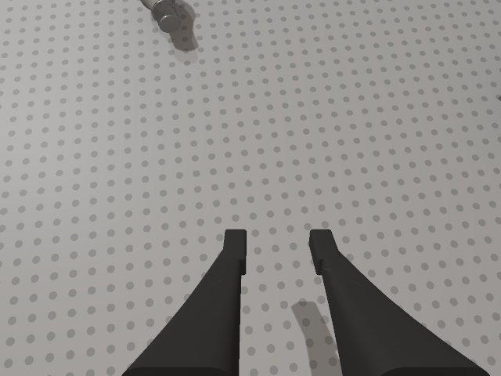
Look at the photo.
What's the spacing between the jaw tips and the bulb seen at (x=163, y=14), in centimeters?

13.5

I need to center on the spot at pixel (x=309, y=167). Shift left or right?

right

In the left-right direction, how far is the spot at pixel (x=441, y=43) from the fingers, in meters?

0.099 right

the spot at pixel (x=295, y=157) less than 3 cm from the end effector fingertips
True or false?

False.

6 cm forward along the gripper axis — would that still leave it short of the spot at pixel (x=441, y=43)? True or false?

True.

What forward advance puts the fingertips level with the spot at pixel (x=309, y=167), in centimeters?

5.8

